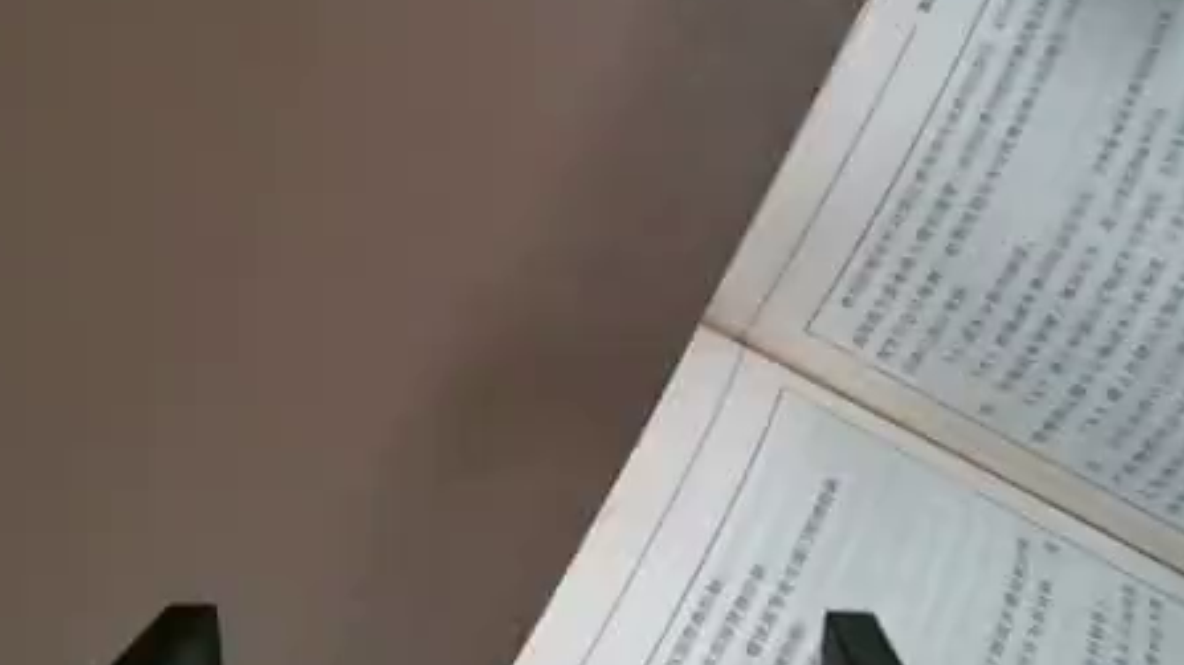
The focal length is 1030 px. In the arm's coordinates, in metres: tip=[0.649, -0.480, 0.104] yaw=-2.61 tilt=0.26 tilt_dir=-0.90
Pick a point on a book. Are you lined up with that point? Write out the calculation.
Book: pixel (1044, 385)
Going straight down, the gripper lands at: (558, 571)
Offset right in the image ~ 0.113 m
Offset up in the image ~ 0.039 m
Image right, in the arm's axes = (cos(yaw), sin(yaw)) = (cos(-2.61), sin(-2.61)) = (-0.862, -0.507)
Image up, in the arm's axes = (-sin(yaw), cos(yaw)) = (0.507, -0.862)
Move = offset right * image right + offset up * image up = 0.113 * (-0.862, -0.507) + 0.039 * (0.507, -0.862) = (-0.078, -0.091) m
New position = tip + move = (0.649, -0.480) + (-0.078, -0.091) = (0.571, -0.571) m
Length of the move = sqrt((-0.078)**2 + (-0.091)**2) = 0.120 m
Lined up (within 0.02 m)? 0.120 >= 0.02, so no
